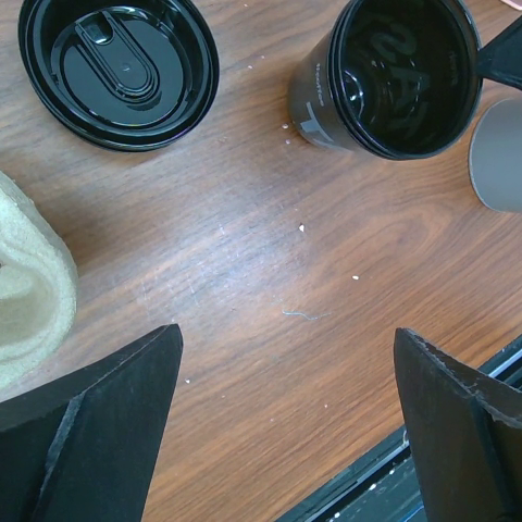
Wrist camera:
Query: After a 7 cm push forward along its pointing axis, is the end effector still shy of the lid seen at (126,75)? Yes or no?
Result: Yes
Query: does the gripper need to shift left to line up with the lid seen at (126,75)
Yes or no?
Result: Yes
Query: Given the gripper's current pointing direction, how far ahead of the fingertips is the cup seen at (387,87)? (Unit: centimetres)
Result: 18.6 cm from the fingertips.
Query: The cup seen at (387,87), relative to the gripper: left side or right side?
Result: Pretty sure it's right.
